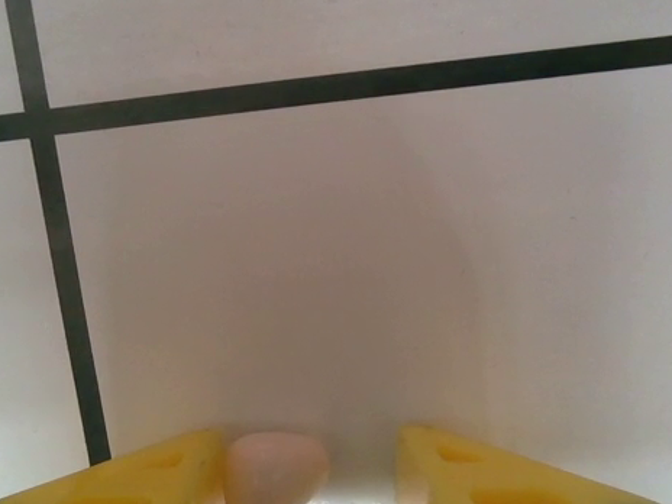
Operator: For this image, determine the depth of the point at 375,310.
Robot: 9.1 cm
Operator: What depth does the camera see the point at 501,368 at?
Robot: 9.3 cm
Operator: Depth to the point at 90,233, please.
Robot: 8.7 cm
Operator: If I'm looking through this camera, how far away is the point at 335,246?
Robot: 8.9 cm
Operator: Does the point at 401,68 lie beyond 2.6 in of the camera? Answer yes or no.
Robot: Yes
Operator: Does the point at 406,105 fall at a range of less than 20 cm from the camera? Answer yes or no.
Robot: Yes
